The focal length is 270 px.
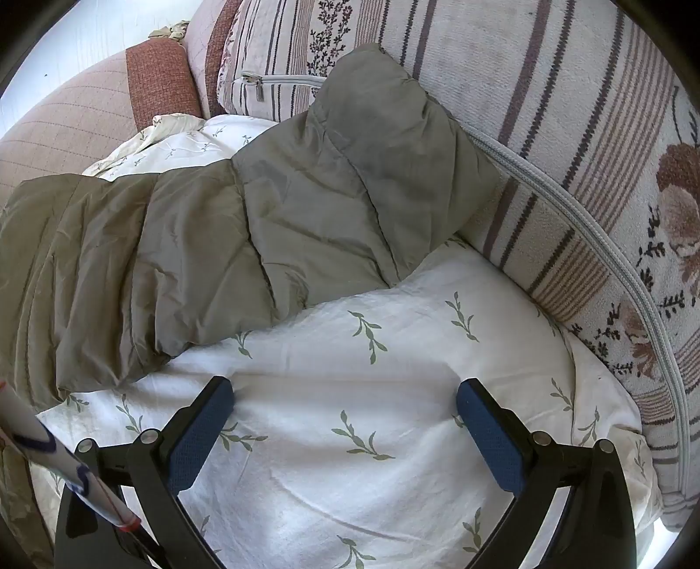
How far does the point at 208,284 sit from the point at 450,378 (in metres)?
0.122

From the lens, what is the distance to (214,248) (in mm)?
118

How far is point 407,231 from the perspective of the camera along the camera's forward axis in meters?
0.124

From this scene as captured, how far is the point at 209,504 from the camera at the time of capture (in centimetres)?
8.2

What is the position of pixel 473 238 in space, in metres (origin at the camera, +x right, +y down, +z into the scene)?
(0.077, -0.038, 0.146)

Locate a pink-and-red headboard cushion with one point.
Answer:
(110, 101)

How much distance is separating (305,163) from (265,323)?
92 mm

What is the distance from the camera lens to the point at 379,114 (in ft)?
0.357

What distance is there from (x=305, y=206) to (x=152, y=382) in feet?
0.407

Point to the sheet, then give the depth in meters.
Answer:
[372,394], 0.117 meters

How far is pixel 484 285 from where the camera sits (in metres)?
0.144

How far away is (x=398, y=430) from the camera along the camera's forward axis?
107 millimetres

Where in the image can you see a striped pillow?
(569,145)

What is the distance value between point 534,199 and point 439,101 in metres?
0.067

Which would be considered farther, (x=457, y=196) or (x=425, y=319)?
(x=425, y=319)

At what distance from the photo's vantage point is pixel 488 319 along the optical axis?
135 mm

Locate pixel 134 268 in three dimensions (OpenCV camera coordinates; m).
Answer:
(-0.107, -0.017, 0.105)

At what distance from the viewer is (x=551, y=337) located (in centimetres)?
12.2

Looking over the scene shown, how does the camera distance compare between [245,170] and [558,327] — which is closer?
[558,327]

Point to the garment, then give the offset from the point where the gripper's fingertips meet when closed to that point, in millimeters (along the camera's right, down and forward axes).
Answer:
(210, 245), offset (-67, -64, -11)

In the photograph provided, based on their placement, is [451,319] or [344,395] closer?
[344,395]
